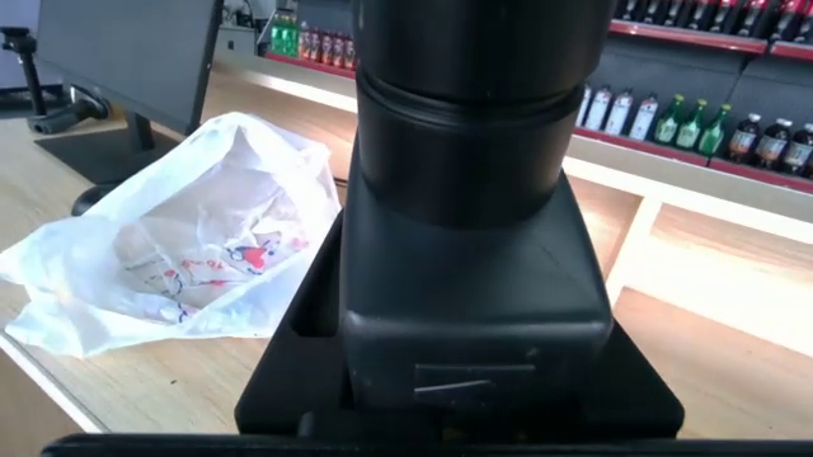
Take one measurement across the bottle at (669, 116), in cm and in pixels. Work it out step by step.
Physical span ≈ 17.5 cm
Endpoints: (662, 142), (676, 94)
Span in pixels = √((676 - 662)² + (142 - 94)²) = 50 px
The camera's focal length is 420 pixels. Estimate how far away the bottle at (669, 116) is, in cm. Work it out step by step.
Depth = focal length · physical span / span in pixels = 420 · 17.5 / 50 = 147.0 cm
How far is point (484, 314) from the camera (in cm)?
6.1
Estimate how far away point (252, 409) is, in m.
0.069
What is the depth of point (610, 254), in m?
0.530
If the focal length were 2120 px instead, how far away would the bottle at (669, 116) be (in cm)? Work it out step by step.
Depth = focal length · physical span / span in pixels = 2120 · 17.5 / 50 = 742.0 cm
